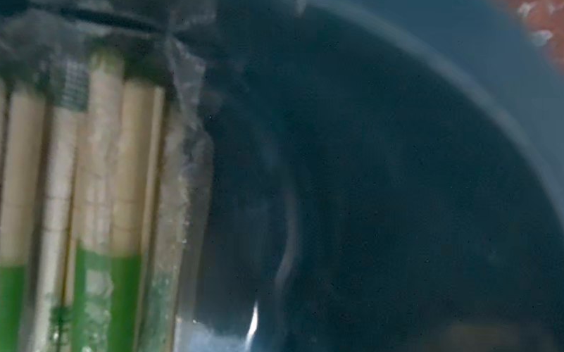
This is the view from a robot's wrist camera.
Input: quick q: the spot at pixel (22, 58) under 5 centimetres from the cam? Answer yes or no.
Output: No
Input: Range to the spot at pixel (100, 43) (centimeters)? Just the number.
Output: 7.5
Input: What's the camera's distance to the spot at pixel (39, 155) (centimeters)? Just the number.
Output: 7.9
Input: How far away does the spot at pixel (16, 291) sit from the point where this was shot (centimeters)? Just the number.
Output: 8.3
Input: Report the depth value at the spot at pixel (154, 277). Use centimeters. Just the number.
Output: 9.0
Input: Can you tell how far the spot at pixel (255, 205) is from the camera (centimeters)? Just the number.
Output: 9.5
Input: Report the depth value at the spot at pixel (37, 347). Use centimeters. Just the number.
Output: 8.9
